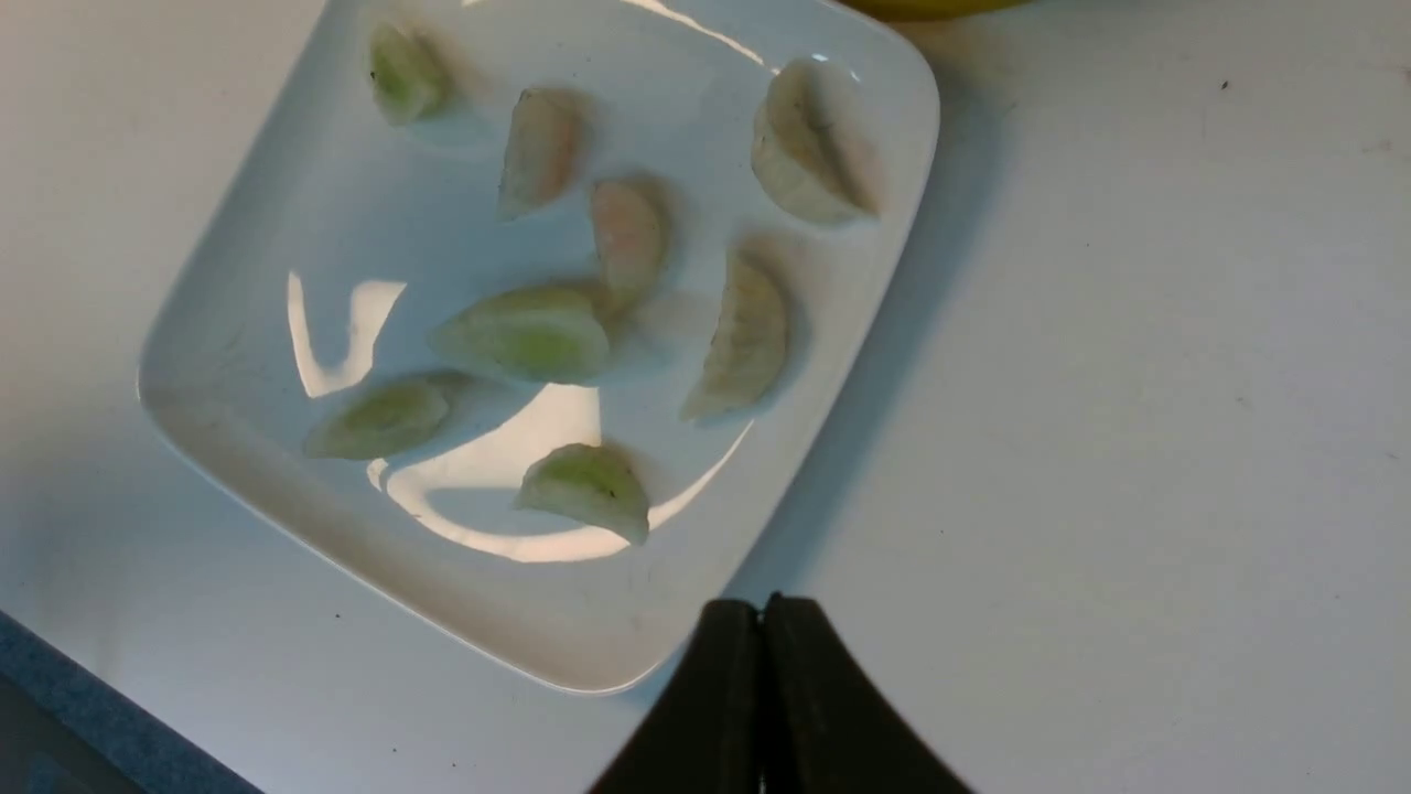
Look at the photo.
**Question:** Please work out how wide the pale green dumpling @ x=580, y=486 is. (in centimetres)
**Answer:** About 2.6 cm.

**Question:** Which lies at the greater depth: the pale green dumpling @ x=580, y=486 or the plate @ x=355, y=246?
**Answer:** The plate.

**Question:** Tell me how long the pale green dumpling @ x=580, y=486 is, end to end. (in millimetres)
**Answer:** About 42 mm.

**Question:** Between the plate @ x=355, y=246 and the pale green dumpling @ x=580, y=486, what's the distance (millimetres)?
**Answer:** About 133 mm.

